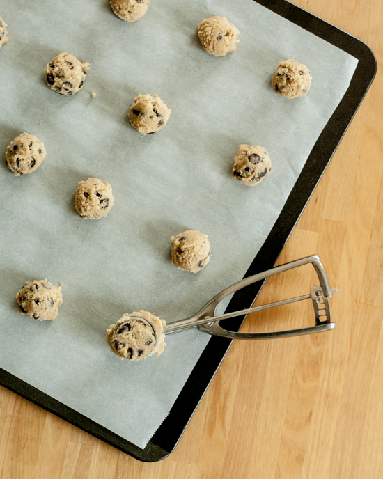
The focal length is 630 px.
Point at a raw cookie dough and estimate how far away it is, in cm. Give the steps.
Pixel: (136, 335)
Edges: (107, 342), (163, 331)
Span in the image = √((163 - 107)² + (342 - 331)²) = 57 px
Actual span ≈ 4.8 cm
Depth = focal length · actual span / span in the image = 630 · 4.8 / 57 = 53.1 cm
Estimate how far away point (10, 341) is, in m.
0.550
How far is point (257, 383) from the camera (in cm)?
57.7
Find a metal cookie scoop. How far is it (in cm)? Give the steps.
Pixel: (207, 322)
Edges: (107, 340), (337, 290)
Span in the image = √((337 - 107)² + (340 - 290)²) = 235 px
Actual span ≈ 19.9 cm
Depth = focal length · actual span / span in the image = 630 · 19.9 / 235 = 53.3 cm
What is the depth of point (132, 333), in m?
0.536
